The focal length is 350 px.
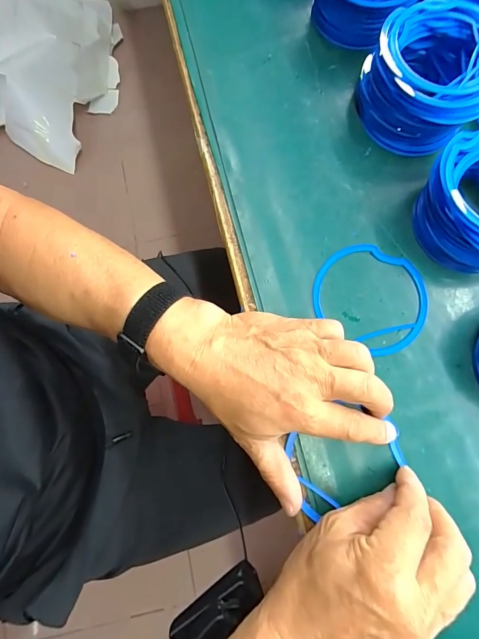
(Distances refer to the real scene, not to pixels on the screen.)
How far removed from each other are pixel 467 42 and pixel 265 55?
0.18 metres

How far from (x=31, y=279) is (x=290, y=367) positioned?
0.21 meters

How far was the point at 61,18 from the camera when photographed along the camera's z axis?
1000 mm

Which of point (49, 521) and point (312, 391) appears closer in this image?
point (312, 391)

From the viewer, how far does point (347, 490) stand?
0.28 m

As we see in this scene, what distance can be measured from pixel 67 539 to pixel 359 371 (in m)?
0.38

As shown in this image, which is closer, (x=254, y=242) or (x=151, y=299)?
(x=151, y=299)

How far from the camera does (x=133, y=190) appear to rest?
122.9 cm

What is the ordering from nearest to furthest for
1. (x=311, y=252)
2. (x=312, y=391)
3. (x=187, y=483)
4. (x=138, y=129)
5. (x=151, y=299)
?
(x=312, y=391)
(x=151, y=299)
(x=311, y=252)
(x=187, y=483)
(x=138, y=129)

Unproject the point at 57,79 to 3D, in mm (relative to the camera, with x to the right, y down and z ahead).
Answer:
(-581, -770, 1064)

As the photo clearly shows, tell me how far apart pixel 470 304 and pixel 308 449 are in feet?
0.60

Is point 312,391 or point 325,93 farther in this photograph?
point 325,93

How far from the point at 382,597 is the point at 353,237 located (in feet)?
0.80

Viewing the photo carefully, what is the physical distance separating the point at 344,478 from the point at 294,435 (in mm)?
48

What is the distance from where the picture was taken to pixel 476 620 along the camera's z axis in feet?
0.88

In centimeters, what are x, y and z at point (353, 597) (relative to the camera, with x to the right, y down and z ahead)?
(6.4, 15.3, 21.3)

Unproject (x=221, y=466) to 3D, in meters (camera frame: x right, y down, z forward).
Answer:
(-0.027, 0.221, 0.567)

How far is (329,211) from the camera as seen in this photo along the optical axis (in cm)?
31.2

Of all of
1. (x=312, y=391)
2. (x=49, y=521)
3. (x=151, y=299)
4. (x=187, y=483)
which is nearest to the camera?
(x=312, y=391)

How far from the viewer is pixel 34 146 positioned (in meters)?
1.12

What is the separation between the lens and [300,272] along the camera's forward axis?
306 mm

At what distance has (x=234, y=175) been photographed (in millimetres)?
322

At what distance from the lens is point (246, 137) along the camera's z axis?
1.075 ft
